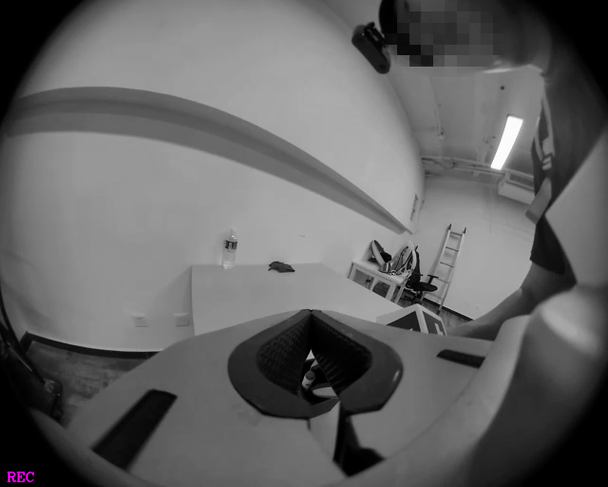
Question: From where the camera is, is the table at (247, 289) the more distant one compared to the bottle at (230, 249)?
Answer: Nope

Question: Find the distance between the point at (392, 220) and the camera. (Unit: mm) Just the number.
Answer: 2013

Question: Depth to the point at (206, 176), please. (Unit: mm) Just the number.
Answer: 524

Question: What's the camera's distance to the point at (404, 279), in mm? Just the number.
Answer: 1320

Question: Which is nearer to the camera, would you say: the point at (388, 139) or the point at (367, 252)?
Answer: point at (388, 139)

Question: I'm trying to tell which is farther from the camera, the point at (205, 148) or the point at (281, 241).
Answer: point at (281, 241)

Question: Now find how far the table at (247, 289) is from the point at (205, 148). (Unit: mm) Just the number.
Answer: 639

